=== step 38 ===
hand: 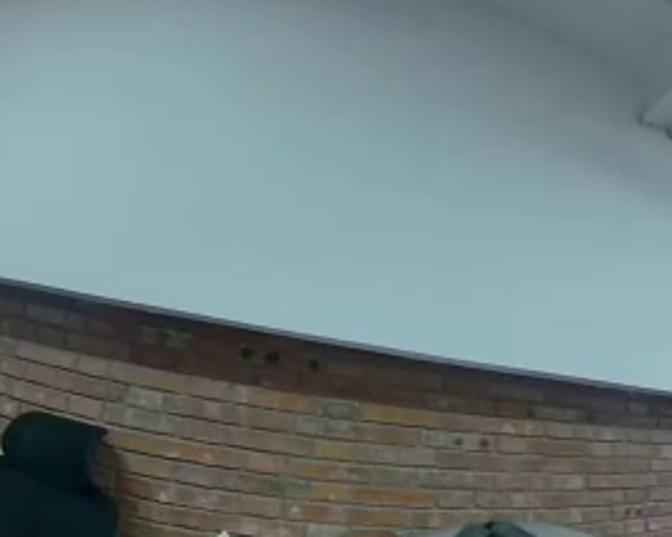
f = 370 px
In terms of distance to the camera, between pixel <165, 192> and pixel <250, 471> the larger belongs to pixel <165, 192>.
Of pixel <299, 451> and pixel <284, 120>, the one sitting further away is pixel <284, 120>.
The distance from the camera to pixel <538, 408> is 1017mm.
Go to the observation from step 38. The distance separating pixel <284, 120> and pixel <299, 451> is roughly 968mm.
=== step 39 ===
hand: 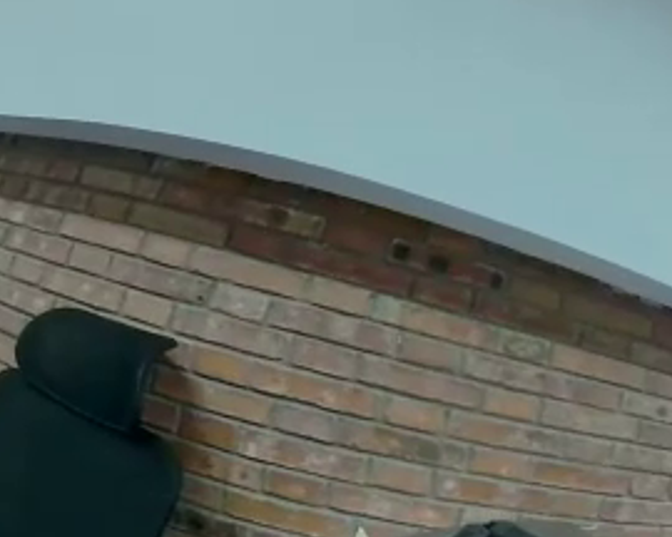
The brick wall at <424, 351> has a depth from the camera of 659mm.
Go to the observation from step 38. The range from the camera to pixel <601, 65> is 1529mm.
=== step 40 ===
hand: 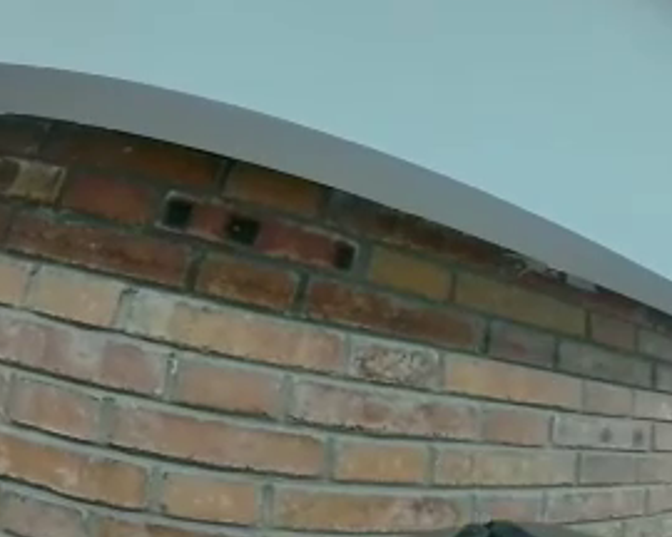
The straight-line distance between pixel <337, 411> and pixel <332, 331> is 89mm.
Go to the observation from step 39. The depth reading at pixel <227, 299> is 732mm.
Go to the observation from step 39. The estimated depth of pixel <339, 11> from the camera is 722mm.
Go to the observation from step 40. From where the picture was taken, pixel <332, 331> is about 433mm away.
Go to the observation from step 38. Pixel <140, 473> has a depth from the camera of 952mm.
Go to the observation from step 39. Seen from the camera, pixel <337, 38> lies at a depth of 700mm.
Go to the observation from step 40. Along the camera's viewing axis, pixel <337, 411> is 405mm out.
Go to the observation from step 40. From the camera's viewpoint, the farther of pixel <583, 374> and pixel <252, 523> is pixel <583, 374>.
